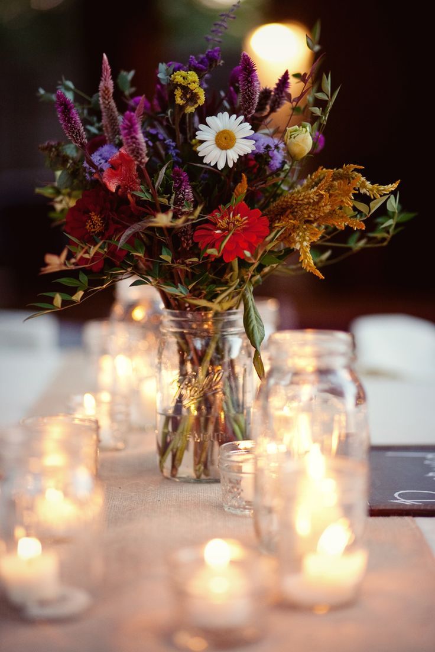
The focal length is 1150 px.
> how about the mason jar threaded rim at <202, 321>, is it farther than 2 metres from the camera
True or false?
false
> how about the purple celosia spike at <108, 103>, is it farther than 2.1 metres from the camera
True or false?
false
> how about the lit candle in jar at <219, 590>, is it farther than 1 metre from the camera
True or false?
false
> how about the glass votive holder at <322, 530>, is it farther than 0.5 metres from the camera
True or false?
true
